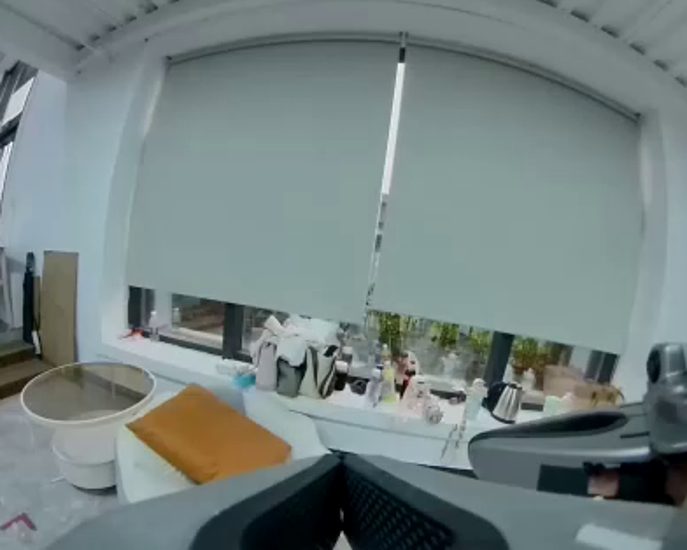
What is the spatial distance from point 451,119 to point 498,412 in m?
1.677

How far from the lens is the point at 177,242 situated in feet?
5.160

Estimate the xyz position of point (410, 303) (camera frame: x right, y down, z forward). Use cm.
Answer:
(36.3, 14.9, 139.3)

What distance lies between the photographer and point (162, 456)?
24.94 inches

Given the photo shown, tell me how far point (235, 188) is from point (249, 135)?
0.340 metres

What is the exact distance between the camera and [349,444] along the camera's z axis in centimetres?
121.2

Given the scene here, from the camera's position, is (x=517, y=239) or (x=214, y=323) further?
(x=214, y=323)

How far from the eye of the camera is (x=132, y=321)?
168.9 centimetres

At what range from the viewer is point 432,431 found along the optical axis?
1.150 metres

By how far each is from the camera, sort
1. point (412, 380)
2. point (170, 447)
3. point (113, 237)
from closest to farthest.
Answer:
1. point (170, 447)
2. point (412, 380)
3. point (113, 237)

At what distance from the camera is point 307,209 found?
1.473 metres

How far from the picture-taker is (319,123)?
58.35 inches

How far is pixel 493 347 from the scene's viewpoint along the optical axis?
1.440 m

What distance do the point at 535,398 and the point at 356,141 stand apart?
195.0cm

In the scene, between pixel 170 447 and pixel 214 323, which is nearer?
pixel 170 447

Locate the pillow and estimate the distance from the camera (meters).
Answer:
[207, 430], 0.790 meters

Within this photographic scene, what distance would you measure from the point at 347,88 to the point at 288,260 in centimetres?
108.1

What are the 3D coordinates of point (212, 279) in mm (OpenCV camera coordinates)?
(-795, 8, 1533)
